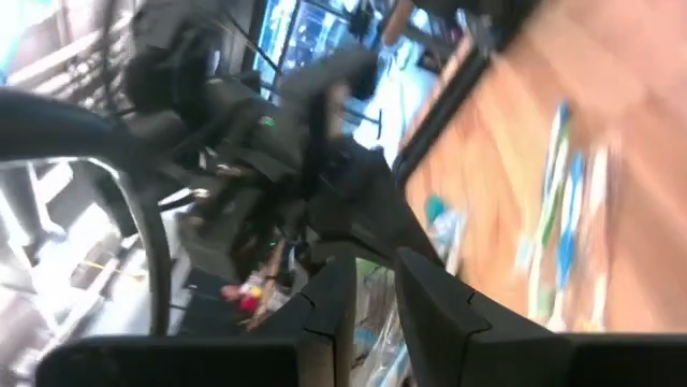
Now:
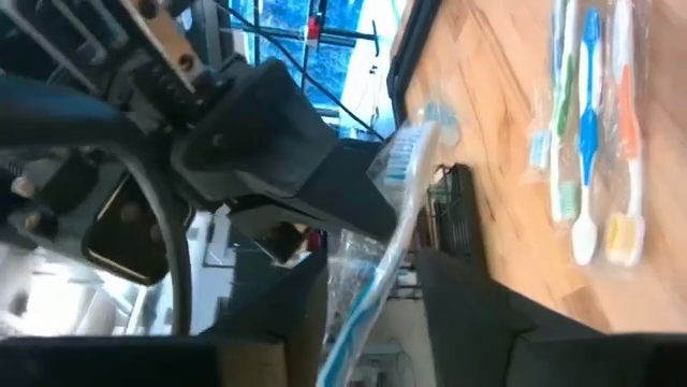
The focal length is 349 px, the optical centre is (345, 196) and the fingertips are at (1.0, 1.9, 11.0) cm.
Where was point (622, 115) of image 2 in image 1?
[594, 241]
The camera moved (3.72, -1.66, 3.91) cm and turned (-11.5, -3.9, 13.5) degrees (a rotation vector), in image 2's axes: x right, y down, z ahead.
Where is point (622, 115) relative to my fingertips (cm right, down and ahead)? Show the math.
Same point in image 1: (594, 241)
Lens distortion: small, but the point shifts too little to triangulate reliably
Estimated depth ≈ 22.4 cm
Right of the camera ≈ 18.0 cm
Down from the camera ≈ -5.3 cm
From the fingertips = (right, down, depth) - fingertips = (18.0, -5.3, 22.4) - (1.0, 1.9, 11.0) = (17.0, -7.2, 11.4) cm
Between the fingers? no
